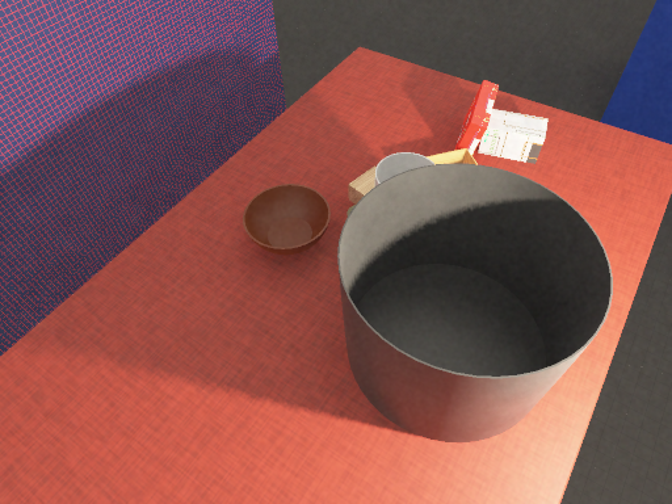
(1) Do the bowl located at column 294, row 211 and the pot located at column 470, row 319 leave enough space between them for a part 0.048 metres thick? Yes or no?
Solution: yes
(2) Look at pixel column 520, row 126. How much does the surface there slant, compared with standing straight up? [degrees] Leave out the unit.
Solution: 89
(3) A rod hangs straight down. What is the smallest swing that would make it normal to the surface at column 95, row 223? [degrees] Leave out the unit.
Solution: 90
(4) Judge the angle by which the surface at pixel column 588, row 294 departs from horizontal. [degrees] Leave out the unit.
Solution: 89
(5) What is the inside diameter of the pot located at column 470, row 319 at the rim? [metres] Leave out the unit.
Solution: 0.249
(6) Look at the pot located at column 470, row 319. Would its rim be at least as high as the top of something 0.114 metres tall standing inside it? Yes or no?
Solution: yes
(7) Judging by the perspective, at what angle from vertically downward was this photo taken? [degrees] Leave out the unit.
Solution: 38
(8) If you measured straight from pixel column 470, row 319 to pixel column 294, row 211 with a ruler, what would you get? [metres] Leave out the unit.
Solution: 0.298
